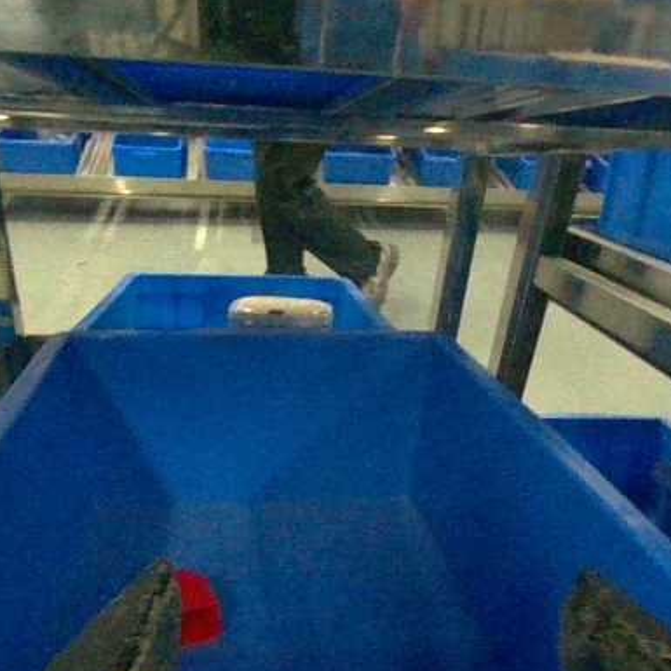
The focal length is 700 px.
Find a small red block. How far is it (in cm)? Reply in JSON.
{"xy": [196, 607], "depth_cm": 48.7}
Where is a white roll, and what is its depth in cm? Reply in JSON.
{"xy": [279, 311], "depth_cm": 87.9}
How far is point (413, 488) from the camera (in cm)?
68.7
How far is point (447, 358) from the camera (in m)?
0.61
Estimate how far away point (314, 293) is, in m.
1.05
